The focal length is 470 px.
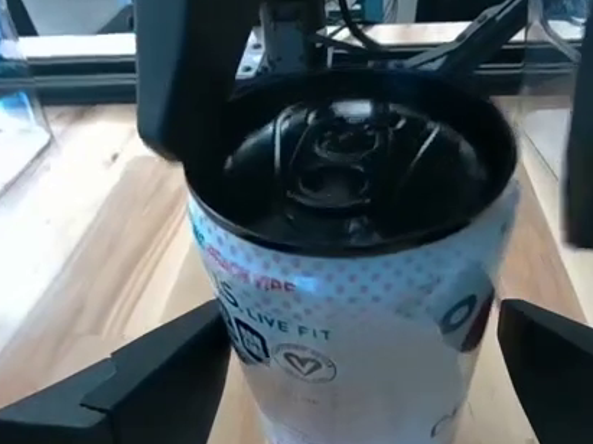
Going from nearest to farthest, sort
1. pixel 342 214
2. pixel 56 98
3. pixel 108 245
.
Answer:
pixel 342 214, pixel 108 245, pixel 56 98

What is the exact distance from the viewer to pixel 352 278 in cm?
6.6

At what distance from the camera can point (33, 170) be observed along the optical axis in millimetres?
385

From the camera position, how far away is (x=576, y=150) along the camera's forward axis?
6.6cm

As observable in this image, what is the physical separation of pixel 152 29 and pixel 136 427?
0.055 m

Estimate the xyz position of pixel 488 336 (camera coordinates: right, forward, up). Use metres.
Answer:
(0.094, 0.220, -0.056)

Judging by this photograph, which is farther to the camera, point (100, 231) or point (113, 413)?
point (100, 231)

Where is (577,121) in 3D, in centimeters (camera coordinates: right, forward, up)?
(4.2, 6.7, 1.5)

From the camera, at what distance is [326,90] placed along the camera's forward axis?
9.6 centimetres

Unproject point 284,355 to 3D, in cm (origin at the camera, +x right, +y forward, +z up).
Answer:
(-0.2, 8.2, -2.4)

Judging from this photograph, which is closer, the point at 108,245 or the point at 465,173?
the point at 465,173

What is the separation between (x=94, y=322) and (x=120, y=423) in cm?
21.7

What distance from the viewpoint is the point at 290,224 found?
0.263 ft

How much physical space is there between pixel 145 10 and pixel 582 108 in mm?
64

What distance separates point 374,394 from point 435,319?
0.067ft

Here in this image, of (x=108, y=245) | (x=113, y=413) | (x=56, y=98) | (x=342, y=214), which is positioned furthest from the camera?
(x=56, y=98)

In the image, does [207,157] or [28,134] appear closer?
[207,157]

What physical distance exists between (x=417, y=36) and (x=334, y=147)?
463 mm

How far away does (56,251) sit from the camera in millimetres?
306

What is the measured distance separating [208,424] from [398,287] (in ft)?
0.167

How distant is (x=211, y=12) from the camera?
7.3 centimetres

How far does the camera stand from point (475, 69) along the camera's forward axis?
1.298 feet

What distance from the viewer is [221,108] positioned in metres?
0.085
